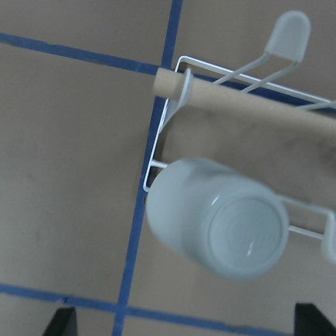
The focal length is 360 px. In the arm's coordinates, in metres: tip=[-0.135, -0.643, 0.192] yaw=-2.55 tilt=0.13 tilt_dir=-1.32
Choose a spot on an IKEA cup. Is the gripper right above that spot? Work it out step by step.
IKEA cup: at (220, 218)
Spot straight below the gripper: (161, 246)
Error right in the image ≈ 0.025 m
Error up in the image ≈ 0.040 m
Image right, in the arm's axes = (cos(yaw), sin(yaw)) = (cos(-2.55), sin(-2.55)) = (-0.830, -0.558)
Image up, in the arm's axes = (-sin(yaw), cos(yaw)) = (0.558, -0.830)
Move = error right × image right + error up × image up = 0.025 × (-0.830, -0.558) + 0.040 × (0.558, -0.830) = (0.002, -0.047) m
New position = tip + move = (-0.135, -0.643) + (0.002, -0.047) = (-0.133, -0.690) m
Distance to move = √(0.002² + (-0.047)²) = 0.047 m
Lined up (within 0.02 m)? 0.047 ≥ 0.02, so no
